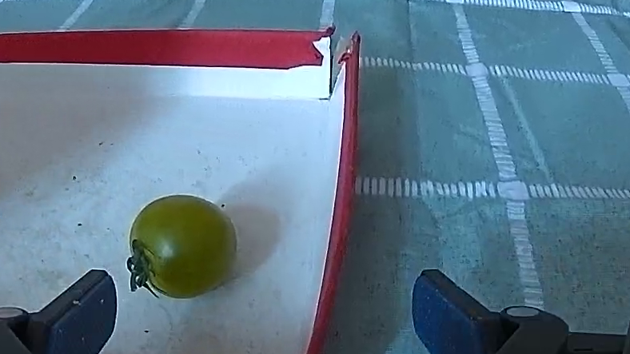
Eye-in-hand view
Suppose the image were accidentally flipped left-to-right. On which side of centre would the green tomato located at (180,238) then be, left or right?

Right.

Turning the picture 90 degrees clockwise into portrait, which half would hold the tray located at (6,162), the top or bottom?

Top.

